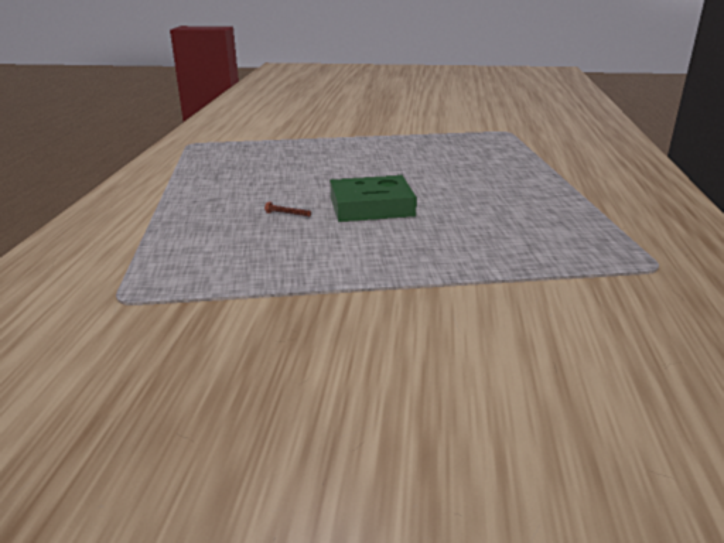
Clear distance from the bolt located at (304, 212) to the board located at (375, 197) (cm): 2
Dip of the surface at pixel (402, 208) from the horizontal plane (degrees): 90
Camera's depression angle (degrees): 29
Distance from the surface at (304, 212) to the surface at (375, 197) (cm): 6
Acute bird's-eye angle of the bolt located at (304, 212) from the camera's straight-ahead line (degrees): 69
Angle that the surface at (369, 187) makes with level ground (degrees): 0
